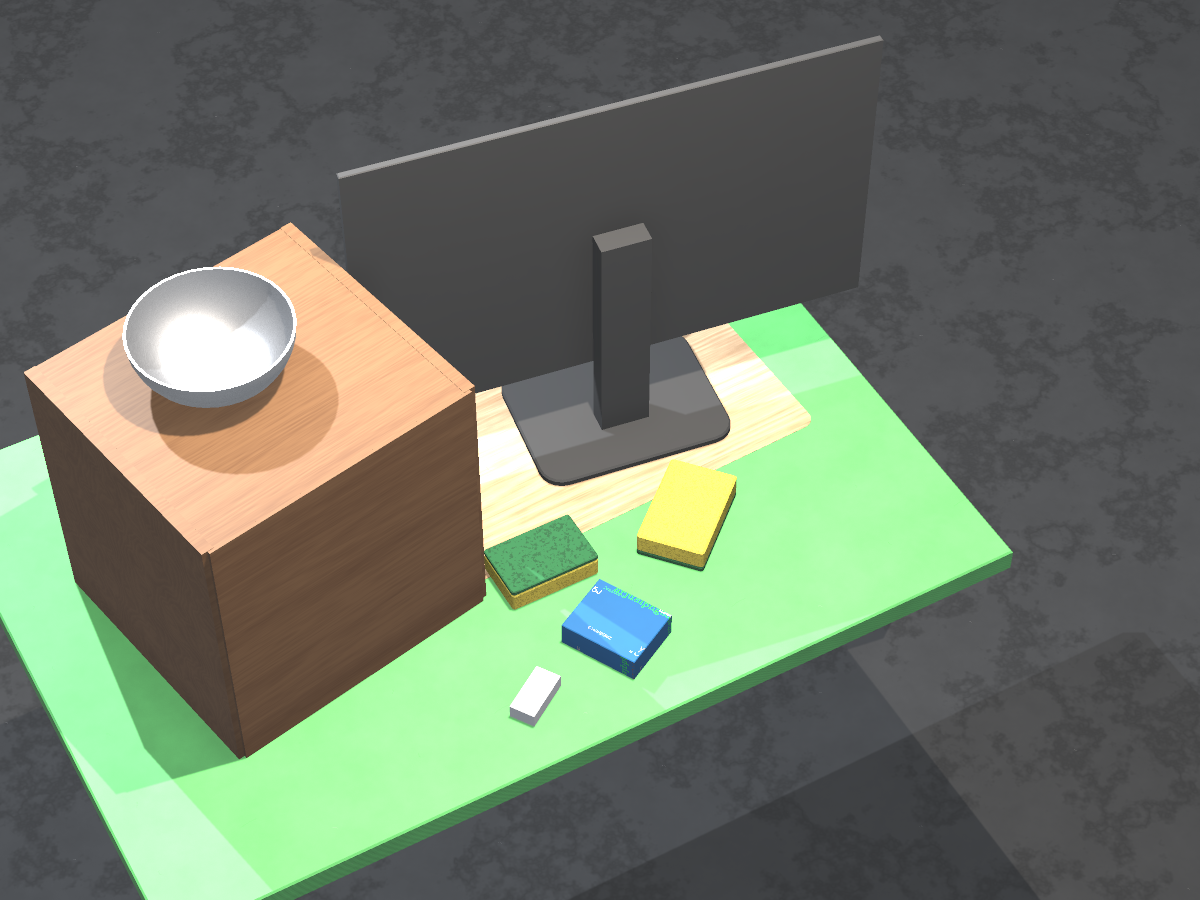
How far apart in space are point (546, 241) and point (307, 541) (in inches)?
16.69

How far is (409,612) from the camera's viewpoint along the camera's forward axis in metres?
2.628

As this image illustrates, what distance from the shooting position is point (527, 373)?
9.131ft

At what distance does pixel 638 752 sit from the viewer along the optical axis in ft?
12.065

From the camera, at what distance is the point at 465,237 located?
2.603 meters

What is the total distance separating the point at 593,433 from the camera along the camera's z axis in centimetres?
285.0

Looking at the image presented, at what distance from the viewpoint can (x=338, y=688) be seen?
103.26 inches

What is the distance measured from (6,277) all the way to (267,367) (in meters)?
1.942

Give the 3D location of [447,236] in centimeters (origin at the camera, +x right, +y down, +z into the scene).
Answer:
(-15.0, -21.1, 259.2)

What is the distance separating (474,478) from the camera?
8.410ft

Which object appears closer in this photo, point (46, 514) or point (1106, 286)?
point (46, 514)

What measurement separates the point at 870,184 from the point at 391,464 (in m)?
2.139

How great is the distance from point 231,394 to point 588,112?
1.477ft

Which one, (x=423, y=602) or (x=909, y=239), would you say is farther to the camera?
(x=909, y=239)

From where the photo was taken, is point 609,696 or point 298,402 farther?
point 609,696

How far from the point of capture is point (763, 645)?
2.675m

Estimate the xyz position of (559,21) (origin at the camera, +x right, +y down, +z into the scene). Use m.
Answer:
(-0.073, -0.769, 4.719)
